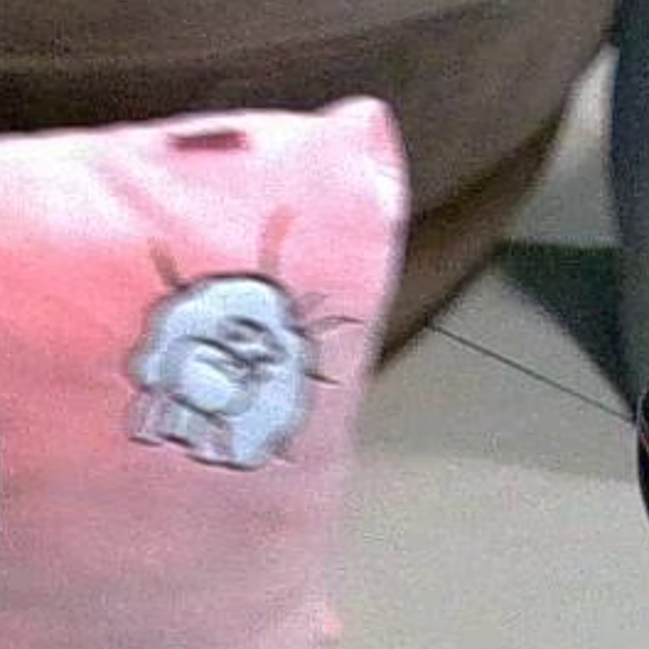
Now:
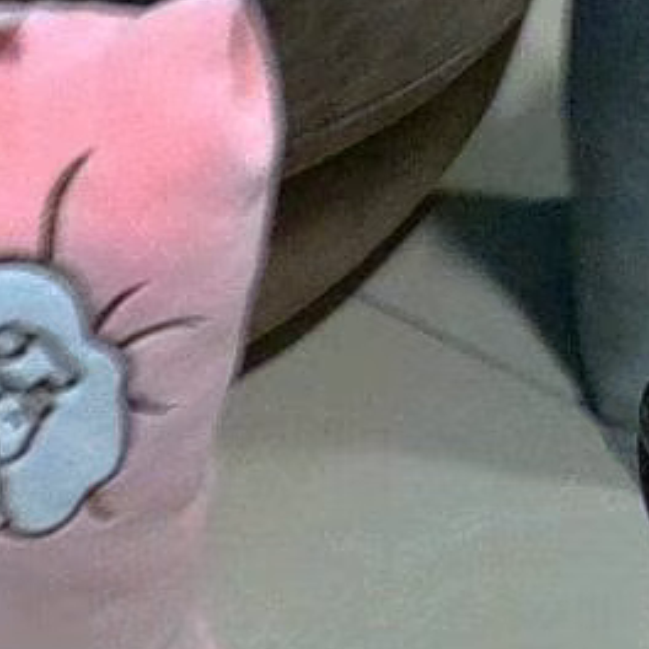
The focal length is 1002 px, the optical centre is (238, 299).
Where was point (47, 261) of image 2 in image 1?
[264, 277]
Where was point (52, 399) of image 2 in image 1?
[268, 370]
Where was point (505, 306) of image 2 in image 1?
[563, 338]
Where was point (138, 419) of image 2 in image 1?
[320, 387]
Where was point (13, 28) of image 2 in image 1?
[242, 128]
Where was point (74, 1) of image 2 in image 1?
[268, 107]
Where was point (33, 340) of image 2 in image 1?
[255, 329]
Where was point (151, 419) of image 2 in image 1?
[327, 387]
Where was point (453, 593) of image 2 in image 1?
[525, 571]
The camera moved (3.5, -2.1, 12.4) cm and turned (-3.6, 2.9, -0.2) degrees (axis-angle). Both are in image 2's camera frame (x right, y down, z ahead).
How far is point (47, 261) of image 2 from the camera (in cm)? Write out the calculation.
In image 1: (264, 277)
Lens distortion: small
With the camera's turn undone = (264, 277) rotated by (3.6, -2.9, 0.2) degrees = (213, 214)
Parallax in x = 213 - 47 = 166 px
Pixels from centre = 213 - 238 = -25 px
Depth = (focal length * move right - pixels from centre * move ahead) / parallax = (1002 * 3.5 - (-25) * 12.4) / 166 = (3507 - (-310)) / 166 = 3817 / 166 = 23.0 cm
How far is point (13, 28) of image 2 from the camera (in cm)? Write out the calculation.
In image 1: (242, 128)
Lens distortion: small
With the camera's turn undone = (242, 128) rotated by (3.6, -2.9, 0.2) degrees = (192, 62)
Parallax in x = 192 - 13 = 179 px
Pixels from centre = 192 - 238 = -46 px
Depth = (focal length * move right - pixels from centre * move ahead) / parallax = (1002 * 3.5 - (-46) * 12.4) / 179 = (3507 - (-570.4)) / 179 = 4077.4 / 179 = 22.8 cm
